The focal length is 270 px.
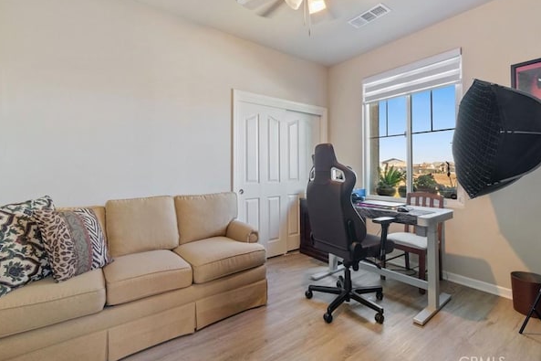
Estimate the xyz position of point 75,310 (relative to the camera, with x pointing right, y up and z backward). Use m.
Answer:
(-1.09, -0.72, -1.53)

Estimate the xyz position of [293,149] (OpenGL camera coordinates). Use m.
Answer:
(0.33, 0.45, -3.78)

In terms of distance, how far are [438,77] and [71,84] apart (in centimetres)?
354

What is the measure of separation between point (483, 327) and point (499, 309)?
42 centimetres

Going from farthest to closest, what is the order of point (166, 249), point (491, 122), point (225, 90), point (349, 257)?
1. point (225, 90)
2. point (166, 249)
3. point (349, 257)
4. point (491, 122)

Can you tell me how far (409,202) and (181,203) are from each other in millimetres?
2417

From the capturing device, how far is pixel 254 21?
282 centimetres

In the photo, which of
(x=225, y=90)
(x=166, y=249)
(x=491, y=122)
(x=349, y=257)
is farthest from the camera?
(x=225, y=90)

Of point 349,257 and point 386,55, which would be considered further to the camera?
point 386,55

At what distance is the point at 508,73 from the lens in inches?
90.6

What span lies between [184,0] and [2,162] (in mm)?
2004

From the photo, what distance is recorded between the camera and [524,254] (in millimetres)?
2263

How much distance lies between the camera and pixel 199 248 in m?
2.27

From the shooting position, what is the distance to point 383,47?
329cm

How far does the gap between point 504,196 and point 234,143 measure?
2740 mm

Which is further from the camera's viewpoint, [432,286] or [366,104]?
[366,104]

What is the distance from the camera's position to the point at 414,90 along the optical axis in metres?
3.00

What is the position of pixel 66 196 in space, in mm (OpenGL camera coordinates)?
(-1688, -134, -2263)

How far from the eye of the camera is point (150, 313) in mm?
1778

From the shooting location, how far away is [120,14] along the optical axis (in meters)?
2.47

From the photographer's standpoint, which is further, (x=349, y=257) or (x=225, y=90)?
(x=225, y=90)

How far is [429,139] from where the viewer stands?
2.97 metres

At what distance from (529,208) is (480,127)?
1869 mm
